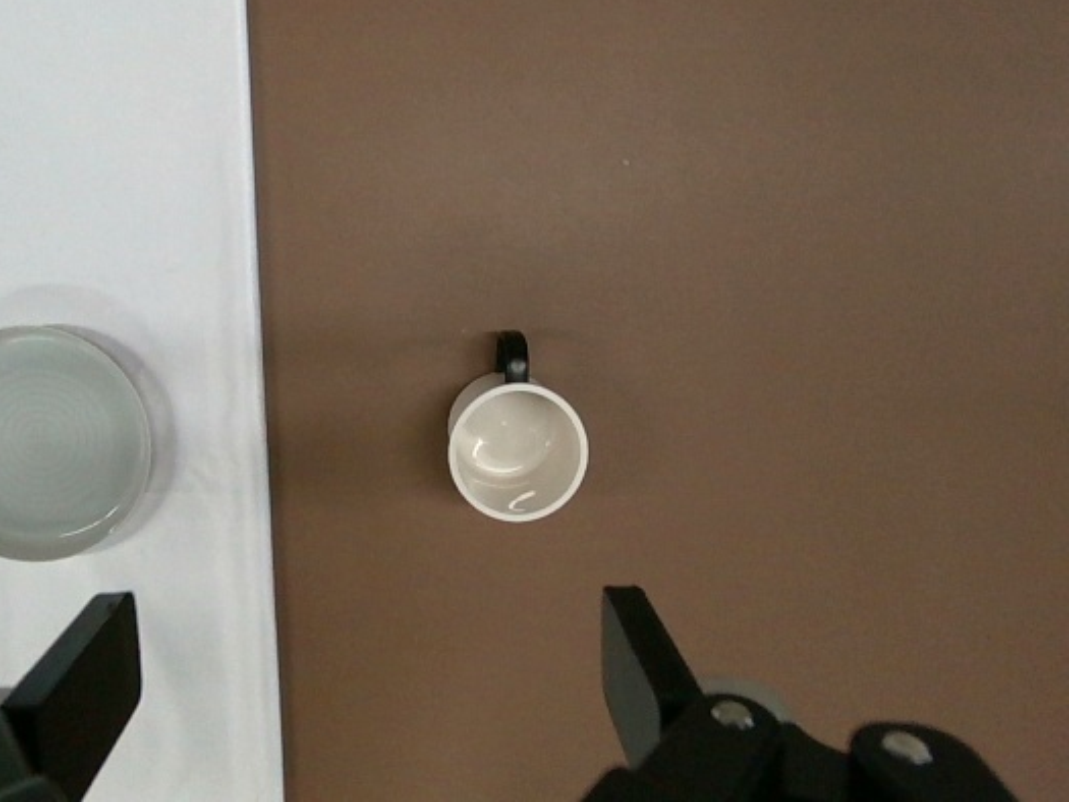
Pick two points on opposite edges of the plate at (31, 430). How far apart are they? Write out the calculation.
True size ≈ 18.2 cm
Opposite edges: (29, 328), (29, 558)
Size in the image = 558 - 328 = 230 px
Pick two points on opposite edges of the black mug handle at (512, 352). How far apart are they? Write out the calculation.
True size ≈ 3.8 cm
Opposite edges: (512, 330), (512, 381)
Size in the image = 381 - 330 = 51 px
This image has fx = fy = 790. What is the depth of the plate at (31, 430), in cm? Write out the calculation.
Depth = focal length × true size / size in the image = 790 × 18.2 / 230 = 62.5 cm
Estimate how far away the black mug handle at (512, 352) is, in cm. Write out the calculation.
Depth = focal length × true size / size in the image = 790 × 3.8 / 51 = 58.9 cm
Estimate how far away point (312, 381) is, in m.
0.616
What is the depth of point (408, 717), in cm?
64.2
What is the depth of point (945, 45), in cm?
59.4
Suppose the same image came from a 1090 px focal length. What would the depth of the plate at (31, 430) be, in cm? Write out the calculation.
Depth = focal length × true size / size in the image = 1090 × 18.2 / 230 = 86.3 cm
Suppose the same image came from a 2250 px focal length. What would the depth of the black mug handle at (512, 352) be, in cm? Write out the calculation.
Depth = focal length × true size / size in the image = 2250 × 3.8 / 51 = 167.6 cm
